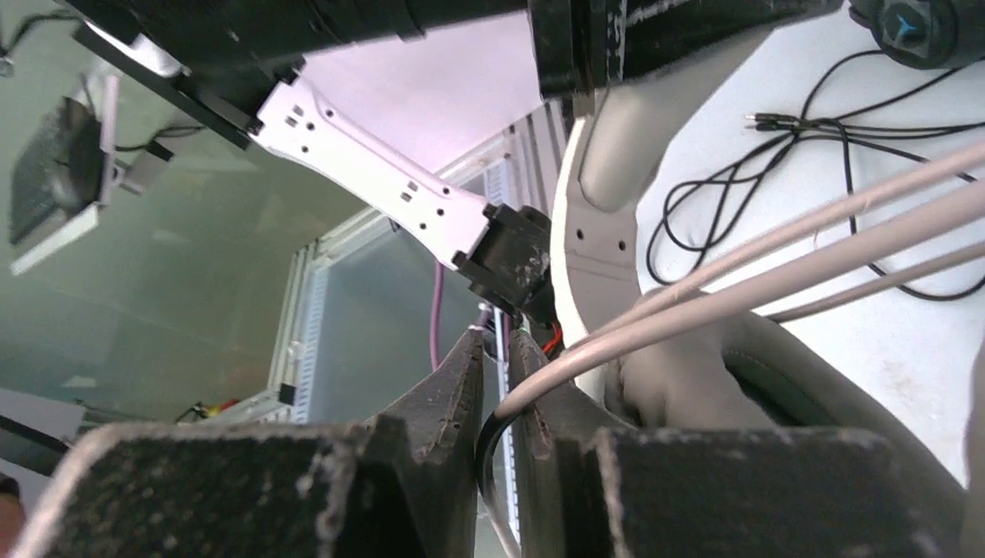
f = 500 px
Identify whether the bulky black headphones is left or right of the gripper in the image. Right.
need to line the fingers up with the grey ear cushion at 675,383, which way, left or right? Right.
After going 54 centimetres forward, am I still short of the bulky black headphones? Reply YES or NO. NO.
